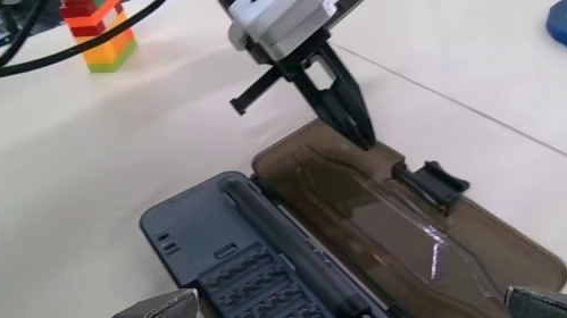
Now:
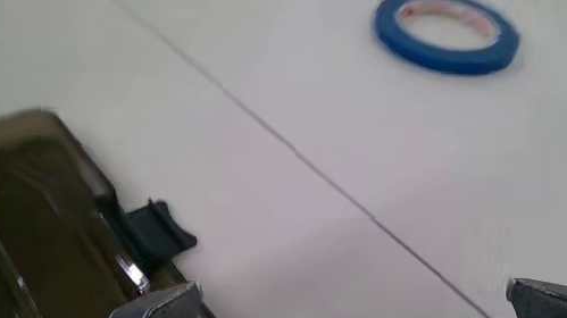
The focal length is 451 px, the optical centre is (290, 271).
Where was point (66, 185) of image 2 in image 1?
[365, 162]
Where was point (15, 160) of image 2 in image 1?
[324, 151]
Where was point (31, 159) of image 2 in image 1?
[334, 149]
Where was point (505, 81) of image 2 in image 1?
out of view
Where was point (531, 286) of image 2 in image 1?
on the gripper
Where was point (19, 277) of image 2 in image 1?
[361, 216]
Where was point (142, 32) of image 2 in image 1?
[362, 62]
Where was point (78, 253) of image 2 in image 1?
[392, 200]
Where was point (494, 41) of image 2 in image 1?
out of view
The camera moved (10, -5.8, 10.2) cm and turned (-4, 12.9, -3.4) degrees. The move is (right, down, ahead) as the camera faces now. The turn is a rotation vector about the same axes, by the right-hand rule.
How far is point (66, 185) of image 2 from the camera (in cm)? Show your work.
Match in image 1: (365, 162)
Lens distortion: small
With the camera's turn undone = (365, 162) rotated by (4, -12.9, 3.4) degrees = (271, 131)
Shift in x = 271 - 66 = 205 px
Pixels from centre = 271 - 290 = -19 px
Depth = (focal length * move right - pixels from centre * move ahead) / shift = (451 * 10 - (-19) * 10.2) / 205 = (4510 - (-193.8)) / 205 = 4703.8 / 205 = 22.9 cm
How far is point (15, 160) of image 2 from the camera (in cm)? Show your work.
Match in image 1: (324, 151)
Lens distortion: small
With the camera's turn undone = (324, 151) rotated by (4, -12.9, 3.4) degrees = (230, 115)
Shift in x = 230 - 15 = 215 px
Pixels from centre = 230 - 290 = -60 px
Depth = (focal length * move right - pixels from centre * move ahead) / shift = (451 * 10 - (-60) * 10.2) / 215 = (4510 - (-612)) / 215 = 5122 / 215 = 23.8 cm
